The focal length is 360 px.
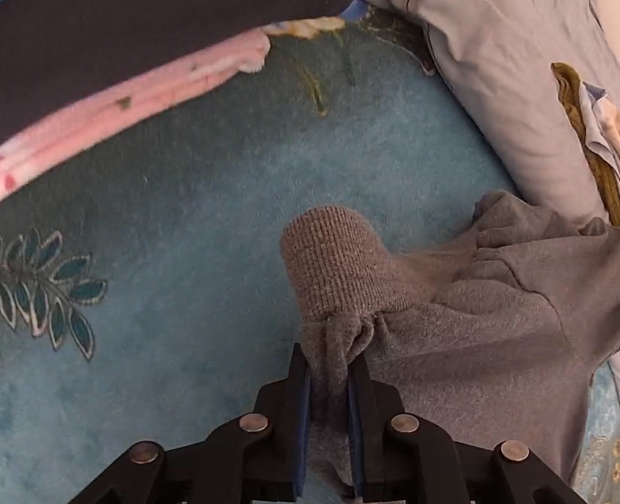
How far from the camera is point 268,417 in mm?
79

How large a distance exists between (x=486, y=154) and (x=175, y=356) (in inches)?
13.17

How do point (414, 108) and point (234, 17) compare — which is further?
point (414, 108)

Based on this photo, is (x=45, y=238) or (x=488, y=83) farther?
(x=488, y=83)

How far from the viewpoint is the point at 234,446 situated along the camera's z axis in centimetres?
6.8

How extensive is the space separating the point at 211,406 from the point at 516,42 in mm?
397

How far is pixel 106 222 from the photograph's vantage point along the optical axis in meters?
0.186

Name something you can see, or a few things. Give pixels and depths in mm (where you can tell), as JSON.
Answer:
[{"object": "grey garment", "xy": [479, 332]}, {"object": "teal floral blanket", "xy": [153, 257], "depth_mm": 193}]

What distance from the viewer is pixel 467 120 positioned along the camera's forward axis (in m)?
0.330

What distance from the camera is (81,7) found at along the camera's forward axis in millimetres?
102

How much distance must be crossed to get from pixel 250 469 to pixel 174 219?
0.166m

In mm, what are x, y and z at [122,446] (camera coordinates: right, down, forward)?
(-105, 106, 159)

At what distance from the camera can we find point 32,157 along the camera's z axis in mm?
156

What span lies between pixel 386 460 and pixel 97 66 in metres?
0.186

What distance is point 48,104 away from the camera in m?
0.126

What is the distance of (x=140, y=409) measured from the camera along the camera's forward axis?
16.9 centimetres

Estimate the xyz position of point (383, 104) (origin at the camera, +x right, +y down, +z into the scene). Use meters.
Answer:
(0.064, -0.129, 0.291)
